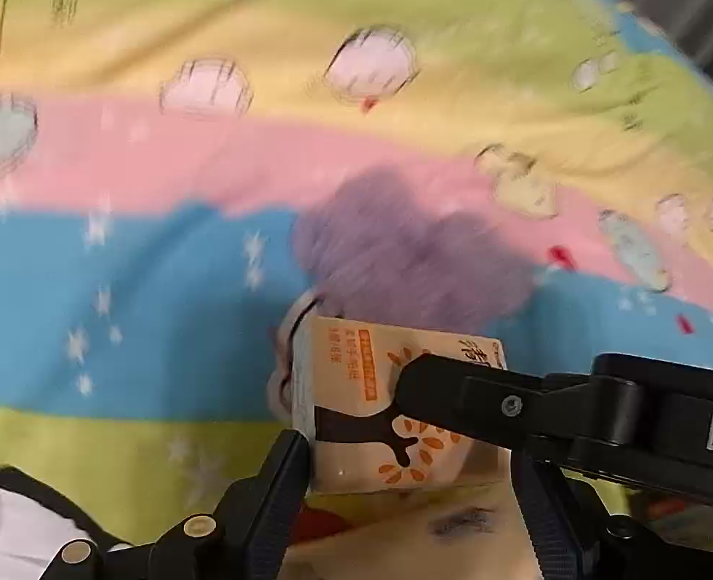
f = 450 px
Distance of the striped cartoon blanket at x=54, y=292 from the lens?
Approx. 6.7 in
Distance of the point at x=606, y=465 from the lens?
Approx. 2.3 in
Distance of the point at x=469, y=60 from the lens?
Approx. 13.8 in
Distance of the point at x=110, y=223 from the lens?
Approx. 8.0 in
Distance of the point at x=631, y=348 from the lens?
Approx. 11.4 in
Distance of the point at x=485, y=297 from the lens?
Approx. 8.5 in
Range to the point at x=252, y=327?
Approx. 7.8 in
